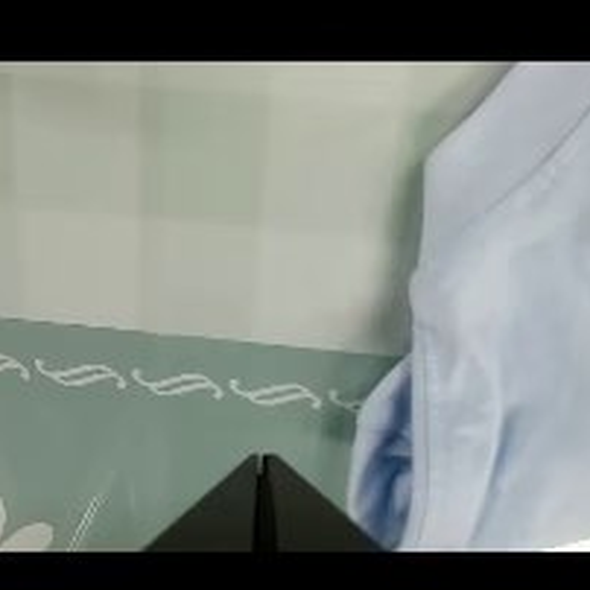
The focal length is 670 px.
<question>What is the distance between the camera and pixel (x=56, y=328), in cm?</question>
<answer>around 24.3 centimetres</answer>
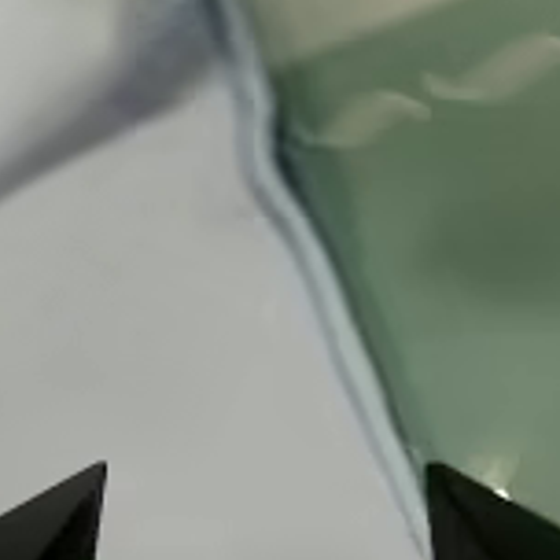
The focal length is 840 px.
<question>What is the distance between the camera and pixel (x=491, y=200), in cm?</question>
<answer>around 18.8 centimetres</answer>
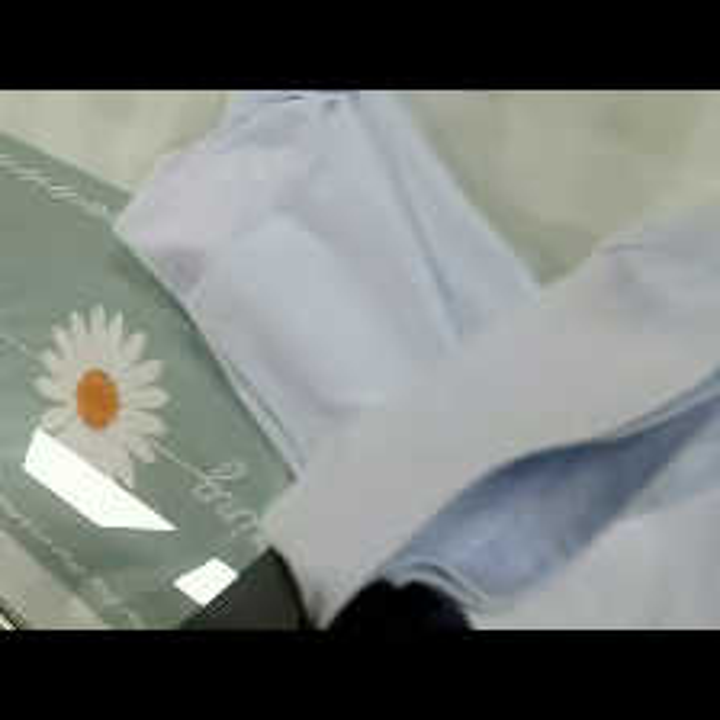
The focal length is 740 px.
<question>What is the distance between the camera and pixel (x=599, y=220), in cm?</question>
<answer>around 32.5 centimetres</answer>
